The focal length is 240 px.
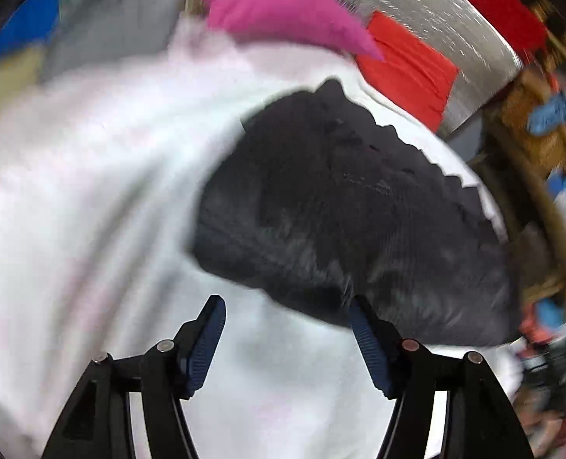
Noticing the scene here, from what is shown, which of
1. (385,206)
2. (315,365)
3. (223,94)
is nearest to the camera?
(315,365)

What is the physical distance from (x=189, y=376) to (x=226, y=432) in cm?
10.5

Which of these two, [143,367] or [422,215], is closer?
[143,367]

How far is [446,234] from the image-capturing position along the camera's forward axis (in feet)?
0.64

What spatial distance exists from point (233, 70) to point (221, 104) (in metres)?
0.14

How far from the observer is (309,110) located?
0.22 metres

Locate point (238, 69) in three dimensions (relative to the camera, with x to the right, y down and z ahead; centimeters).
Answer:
(-8.1, -29.0, 35.1)

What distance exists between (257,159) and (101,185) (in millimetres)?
142

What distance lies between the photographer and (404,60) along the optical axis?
58.8 cm

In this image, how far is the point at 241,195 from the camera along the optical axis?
0.407 ft

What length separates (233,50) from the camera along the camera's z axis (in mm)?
365

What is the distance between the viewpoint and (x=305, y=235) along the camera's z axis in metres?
0.13

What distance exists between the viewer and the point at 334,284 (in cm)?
13.0

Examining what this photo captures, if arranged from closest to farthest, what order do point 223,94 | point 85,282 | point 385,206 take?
point 85,282 < point 385,206 < point 223,94

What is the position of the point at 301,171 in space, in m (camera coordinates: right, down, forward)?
(0.013, -0.039, 0.156)

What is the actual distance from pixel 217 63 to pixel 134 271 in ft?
1.30

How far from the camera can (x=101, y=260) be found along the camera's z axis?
0.13 metres

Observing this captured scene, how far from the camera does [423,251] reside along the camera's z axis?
165 mm

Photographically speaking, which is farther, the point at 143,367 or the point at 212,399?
the point at 212,399

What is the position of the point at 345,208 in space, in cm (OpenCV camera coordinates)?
(4.3, -1.5, 15.8)

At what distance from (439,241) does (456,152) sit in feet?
3.86

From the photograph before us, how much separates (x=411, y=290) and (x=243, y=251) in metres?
0.12

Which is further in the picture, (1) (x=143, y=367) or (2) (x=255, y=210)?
(2) (x=255, y=210)
